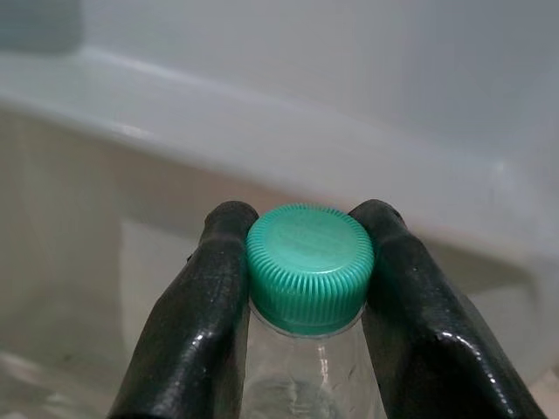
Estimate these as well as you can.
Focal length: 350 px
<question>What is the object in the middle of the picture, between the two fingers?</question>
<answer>It is a clear bottle with a green ridged screw cap.</answer>
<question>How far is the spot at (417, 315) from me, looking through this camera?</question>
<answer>It's roughly 60 mm from the lens.</answer>
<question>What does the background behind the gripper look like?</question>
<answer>It is a smooth, glossy, pale surface with a raised ledge, like part of a basin or tub.</answer>
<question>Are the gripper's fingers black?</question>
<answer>Yes, both of the gripper's fingers are black.</answer>
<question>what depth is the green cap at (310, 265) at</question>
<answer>74 mm or so.</answer>
